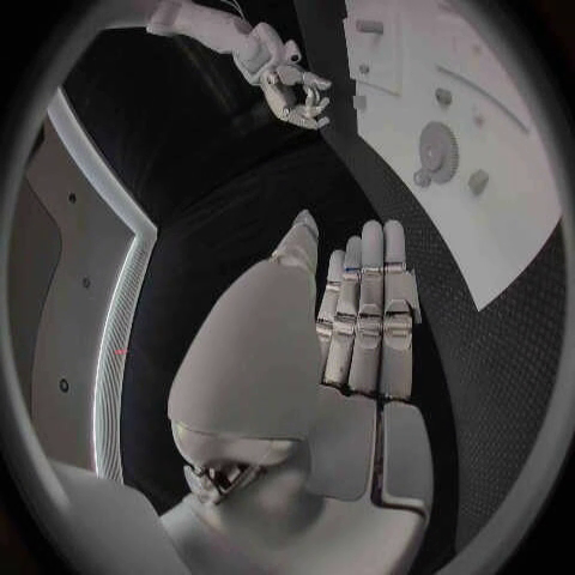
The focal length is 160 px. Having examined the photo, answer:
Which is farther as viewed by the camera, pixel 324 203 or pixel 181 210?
pixel 181 210

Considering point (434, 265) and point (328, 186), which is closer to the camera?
point (434, 265)

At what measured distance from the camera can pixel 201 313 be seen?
0.799 meters

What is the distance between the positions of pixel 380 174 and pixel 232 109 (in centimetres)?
122.5

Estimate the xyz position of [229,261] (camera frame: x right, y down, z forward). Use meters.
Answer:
(-0.353, -0.125, 0.901)

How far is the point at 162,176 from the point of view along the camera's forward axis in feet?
3.425

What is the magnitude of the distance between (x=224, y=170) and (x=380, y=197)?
54.34 inches

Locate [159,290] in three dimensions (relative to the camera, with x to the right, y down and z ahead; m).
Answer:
(-0.955, 0.009, 0.975)

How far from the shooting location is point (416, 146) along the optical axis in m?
0.169

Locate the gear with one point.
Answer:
(440, 149)

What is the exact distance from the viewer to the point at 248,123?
1.028 meters

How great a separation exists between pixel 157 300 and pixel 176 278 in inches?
8.08

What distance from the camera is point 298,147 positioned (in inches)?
51.37

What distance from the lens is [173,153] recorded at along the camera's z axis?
3.147 ft

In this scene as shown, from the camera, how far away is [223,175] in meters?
1.279

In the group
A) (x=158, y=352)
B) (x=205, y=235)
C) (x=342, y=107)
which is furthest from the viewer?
(x=205, y=235)

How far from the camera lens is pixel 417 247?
25.0 cm

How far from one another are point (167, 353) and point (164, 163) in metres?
1.210
